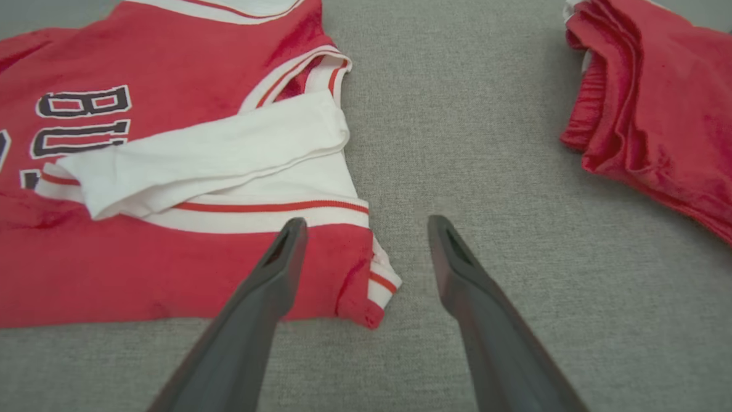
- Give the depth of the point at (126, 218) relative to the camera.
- 14.0 centimetres
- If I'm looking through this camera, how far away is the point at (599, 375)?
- 13.1 centimetres
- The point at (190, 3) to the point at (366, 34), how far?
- 13.4 centimetres
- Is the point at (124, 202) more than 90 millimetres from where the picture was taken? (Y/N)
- Y
